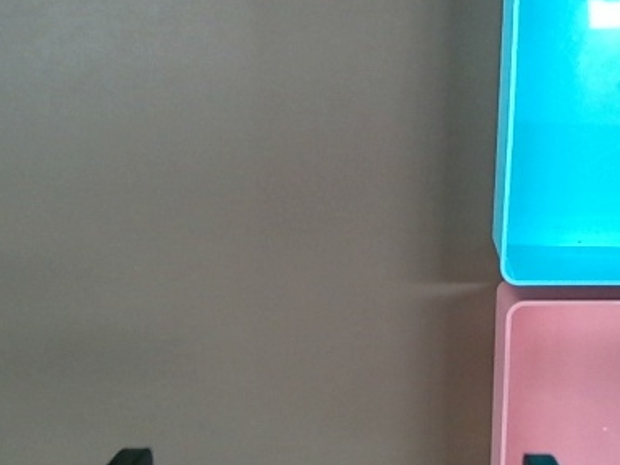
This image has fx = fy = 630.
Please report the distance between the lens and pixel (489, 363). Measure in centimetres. roughly 59.7 centimetres
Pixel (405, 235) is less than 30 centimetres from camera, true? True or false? false
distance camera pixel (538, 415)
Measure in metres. roughly 0.603 metres
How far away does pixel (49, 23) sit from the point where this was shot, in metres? roughly 0.590 metres
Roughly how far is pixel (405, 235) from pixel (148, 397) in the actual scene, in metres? roughly 0.306 metres
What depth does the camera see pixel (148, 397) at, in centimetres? roughly 64.8 centimetres
